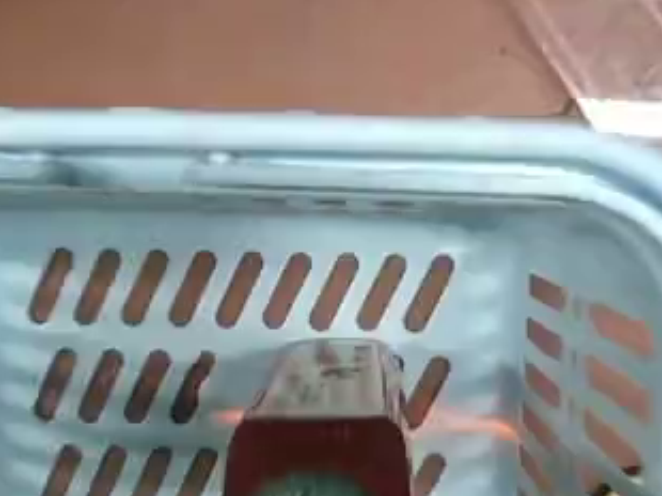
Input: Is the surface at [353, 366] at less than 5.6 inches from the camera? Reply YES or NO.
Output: NO.
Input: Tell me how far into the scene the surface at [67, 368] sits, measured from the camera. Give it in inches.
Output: 15.3
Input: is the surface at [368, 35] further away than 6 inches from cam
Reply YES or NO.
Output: YES.
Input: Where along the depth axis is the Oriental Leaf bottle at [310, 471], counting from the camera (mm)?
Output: 240
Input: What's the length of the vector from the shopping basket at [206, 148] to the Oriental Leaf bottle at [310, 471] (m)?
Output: 0.100
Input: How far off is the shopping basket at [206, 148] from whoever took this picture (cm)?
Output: 20.1
